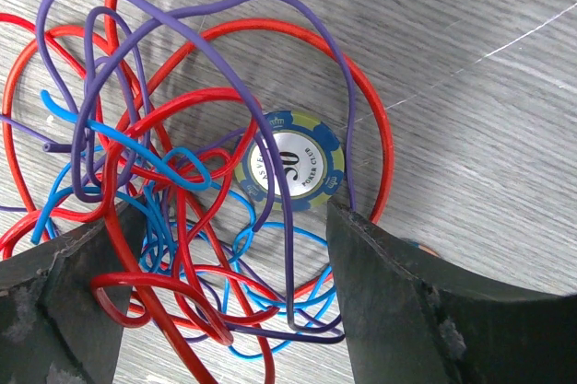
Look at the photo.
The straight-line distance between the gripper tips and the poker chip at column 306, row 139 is 3.8 centimetres.
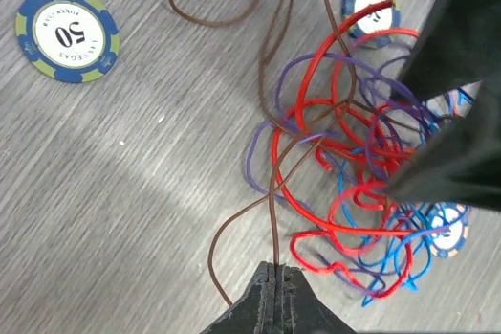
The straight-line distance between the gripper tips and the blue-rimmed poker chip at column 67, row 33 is 13.9 centimetres.
